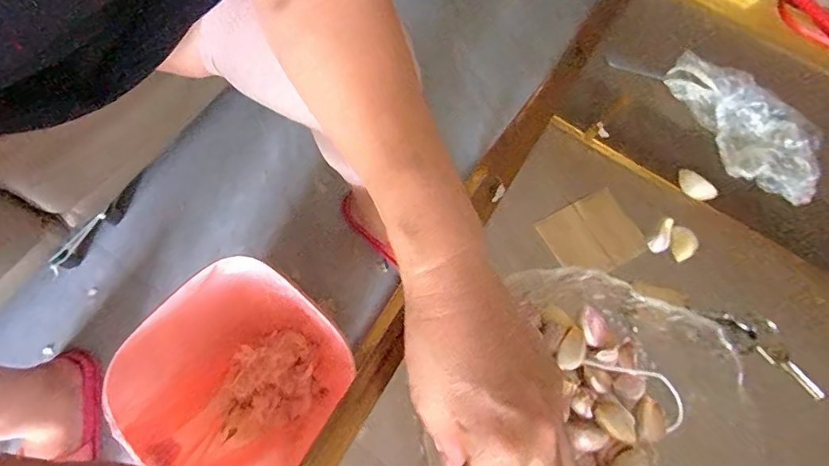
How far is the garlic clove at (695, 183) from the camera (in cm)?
39.1
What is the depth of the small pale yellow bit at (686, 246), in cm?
37.2
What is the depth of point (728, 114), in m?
0.396
